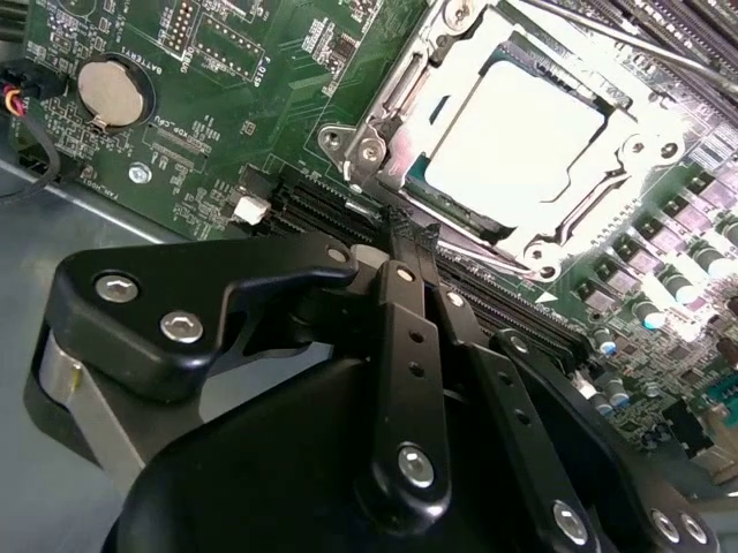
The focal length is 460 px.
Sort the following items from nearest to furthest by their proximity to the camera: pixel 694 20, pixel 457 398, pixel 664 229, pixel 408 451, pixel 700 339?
pixel 408 451, pixel 457 398, pixel 694 20, pixel 664 229, pixel 700 339

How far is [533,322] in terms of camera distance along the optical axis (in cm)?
18.4

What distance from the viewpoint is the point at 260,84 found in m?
0.14

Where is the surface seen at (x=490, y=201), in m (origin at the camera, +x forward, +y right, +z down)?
(0.151, 0.041, -0.024)

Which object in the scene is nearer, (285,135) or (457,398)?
(457,398)

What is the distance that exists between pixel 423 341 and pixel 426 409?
0.80 inches

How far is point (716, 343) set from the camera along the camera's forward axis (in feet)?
0.62

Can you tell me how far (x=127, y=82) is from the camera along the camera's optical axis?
0.455 ft

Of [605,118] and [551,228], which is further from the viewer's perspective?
[551,228]

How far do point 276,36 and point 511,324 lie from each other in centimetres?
13.5

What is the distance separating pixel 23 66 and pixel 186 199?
0.06 m

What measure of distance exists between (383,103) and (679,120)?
0.09 m

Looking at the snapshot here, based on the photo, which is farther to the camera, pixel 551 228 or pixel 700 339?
pixel 700 339

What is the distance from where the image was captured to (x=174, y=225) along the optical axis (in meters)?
0.17

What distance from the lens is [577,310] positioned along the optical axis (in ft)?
0.60

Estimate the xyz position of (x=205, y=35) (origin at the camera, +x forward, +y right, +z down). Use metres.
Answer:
(0.136, -0.048, -0.072)

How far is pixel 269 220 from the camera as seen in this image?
6.39 inches

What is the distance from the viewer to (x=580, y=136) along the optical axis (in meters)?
0.14

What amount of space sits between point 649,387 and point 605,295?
0.06 meters

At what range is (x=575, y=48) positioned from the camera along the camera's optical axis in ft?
0.43

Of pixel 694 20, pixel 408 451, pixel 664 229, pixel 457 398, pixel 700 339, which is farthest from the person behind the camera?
pixel 700 339

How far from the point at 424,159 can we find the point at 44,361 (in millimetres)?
116

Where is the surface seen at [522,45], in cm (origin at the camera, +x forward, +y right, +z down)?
(12.8, 4.4, -6.5)
